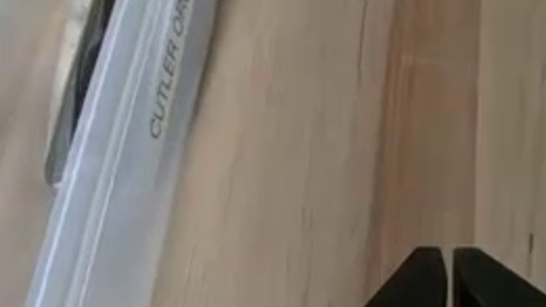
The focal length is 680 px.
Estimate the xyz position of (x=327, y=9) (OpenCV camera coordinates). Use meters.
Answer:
(0.019, -0.049, 0.231)

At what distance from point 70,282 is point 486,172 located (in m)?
0.11

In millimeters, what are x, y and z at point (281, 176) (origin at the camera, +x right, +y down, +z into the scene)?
(3, 7, 209)

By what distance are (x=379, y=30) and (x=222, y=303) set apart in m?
0.10

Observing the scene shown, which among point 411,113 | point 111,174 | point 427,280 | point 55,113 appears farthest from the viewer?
point 55,113

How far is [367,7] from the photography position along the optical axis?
8.85 inches

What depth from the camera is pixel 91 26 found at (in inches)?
10.05

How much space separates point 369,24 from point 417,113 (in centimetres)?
4.0

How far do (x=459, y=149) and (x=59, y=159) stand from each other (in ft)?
0.44

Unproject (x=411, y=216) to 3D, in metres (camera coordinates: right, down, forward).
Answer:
(0.039, 0.017, 0.186)

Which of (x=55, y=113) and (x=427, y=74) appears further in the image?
(x=55, y=113)

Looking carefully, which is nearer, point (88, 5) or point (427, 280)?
point (427, 280)

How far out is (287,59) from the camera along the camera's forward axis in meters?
0.23

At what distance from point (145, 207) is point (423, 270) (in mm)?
116

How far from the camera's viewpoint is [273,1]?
242 mm

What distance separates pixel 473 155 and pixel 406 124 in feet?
0.08

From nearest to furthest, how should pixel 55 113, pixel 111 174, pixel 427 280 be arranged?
1. pixel 427 280
2. pixel 111 174
3. pixel 55 113

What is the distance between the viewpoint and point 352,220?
7.58 inches

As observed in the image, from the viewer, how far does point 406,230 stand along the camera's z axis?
0.604 ft

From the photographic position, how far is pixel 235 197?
0.696 feet

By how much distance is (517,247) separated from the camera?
16.9 cm

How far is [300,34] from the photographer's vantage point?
0.758ft
